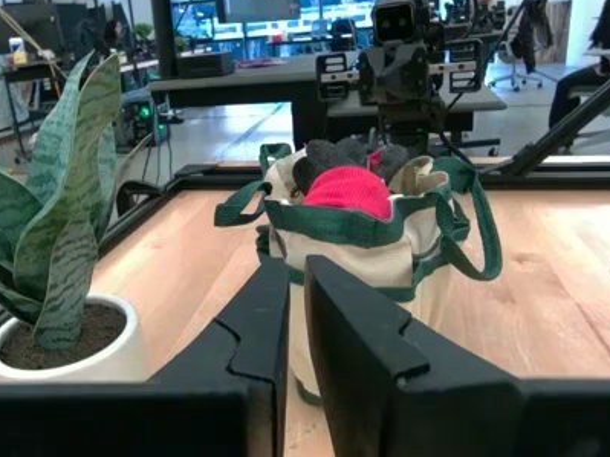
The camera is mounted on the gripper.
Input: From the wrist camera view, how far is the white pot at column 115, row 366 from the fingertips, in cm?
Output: About 22.3 cm straight-line.
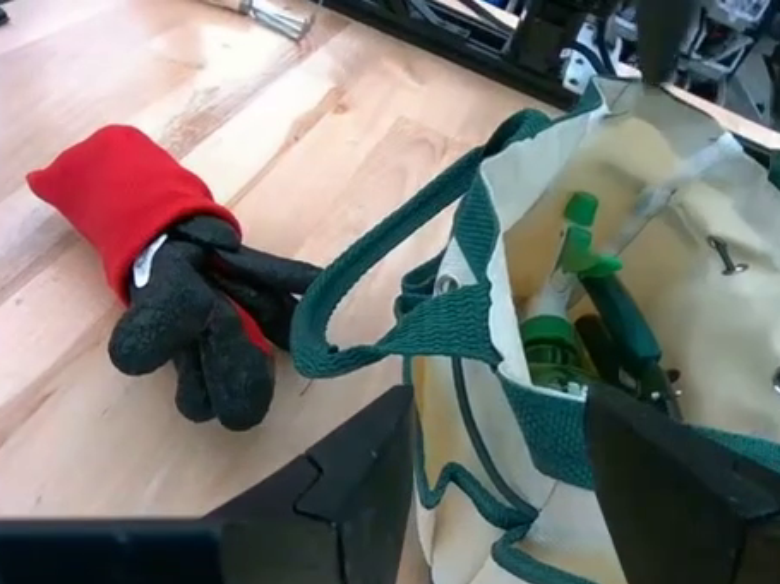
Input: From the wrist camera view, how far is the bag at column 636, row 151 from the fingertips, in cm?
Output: About 16.9 cm straight-line.
